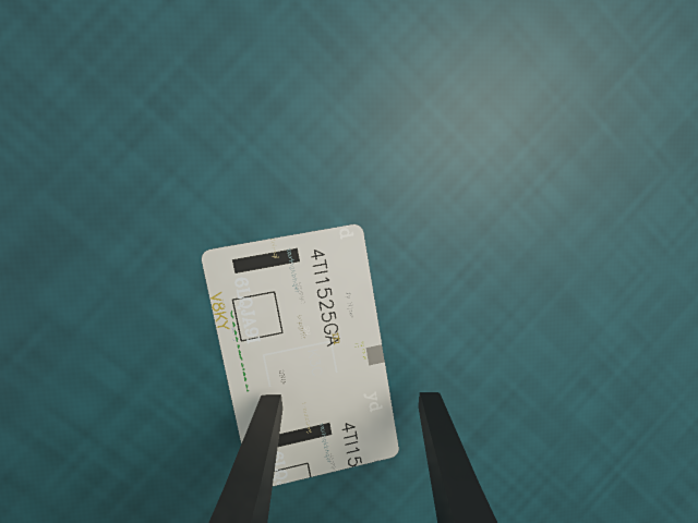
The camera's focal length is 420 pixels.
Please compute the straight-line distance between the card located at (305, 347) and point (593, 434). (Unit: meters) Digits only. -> 0.119
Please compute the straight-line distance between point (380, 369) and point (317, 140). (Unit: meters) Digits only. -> 0.082
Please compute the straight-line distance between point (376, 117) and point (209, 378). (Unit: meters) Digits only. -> 0.104
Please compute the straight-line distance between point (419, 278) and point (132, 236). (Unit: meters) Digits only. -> 0.096
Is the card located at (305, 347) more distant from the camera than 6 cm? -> Yes.
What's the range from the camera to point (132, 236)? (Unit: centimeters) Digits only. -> 13.5
